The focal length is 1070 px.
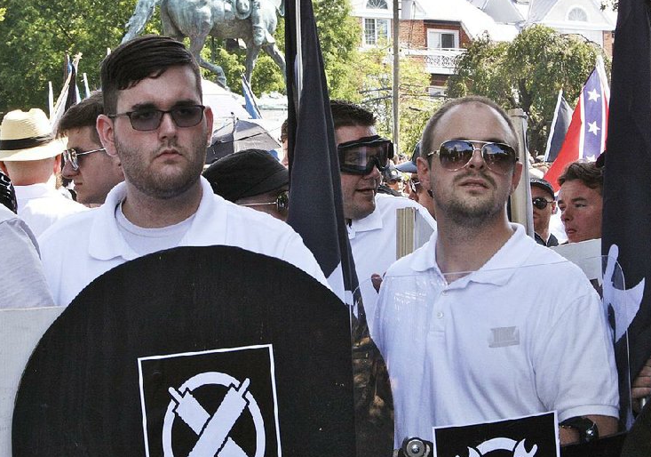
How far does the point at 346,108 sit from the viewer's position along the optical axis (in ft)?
13.6

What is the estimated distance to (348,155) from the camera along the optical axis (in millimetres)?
4097

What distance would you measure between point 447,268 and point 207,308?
84cm

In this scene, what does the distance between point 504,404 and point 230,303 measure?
627 mm

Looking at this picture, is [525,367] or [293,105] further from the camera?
[293,105]

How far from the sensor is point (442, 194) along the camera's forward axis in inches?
109

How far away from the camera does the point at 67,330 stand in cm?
195

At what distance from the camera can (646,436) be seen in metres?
2.02

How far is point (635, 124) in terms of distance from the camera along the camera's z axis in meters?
2.61

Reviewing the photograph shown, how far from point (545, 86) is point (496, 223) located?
3668 cm

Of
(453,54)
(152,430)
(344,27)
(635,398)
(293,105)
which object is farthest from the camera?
(453,54)

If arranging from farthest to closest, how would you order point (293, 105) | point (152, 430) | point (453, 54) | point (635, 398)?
point (453, 54), point (293, 105), point (635, 398), point (152, 430)

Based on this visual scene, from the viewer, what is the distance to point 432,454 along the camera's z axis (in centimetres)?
204

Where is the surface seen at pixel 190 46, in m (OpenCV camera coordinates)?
(-2.80, -3.76, 22.17)

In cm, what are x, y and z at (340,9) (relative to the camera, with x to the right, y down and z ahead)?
(46, -668, 3267)

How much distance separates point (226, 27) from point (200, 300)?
20.7m

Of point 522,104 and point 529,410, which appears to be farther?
point 522,104

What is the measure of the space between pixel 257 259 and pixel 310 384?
25 centimetres

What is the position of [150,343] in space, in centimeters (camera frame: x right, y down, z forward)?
(-32, 21, 195)

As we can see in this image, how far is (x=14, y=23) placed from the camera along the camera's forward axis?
111 ft

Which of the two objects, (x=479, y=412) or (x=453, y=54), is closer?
(x=479, y=412)

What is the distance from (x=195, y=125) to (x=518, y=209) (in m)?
1.93

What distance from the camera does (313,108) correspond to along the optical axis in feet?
9.81
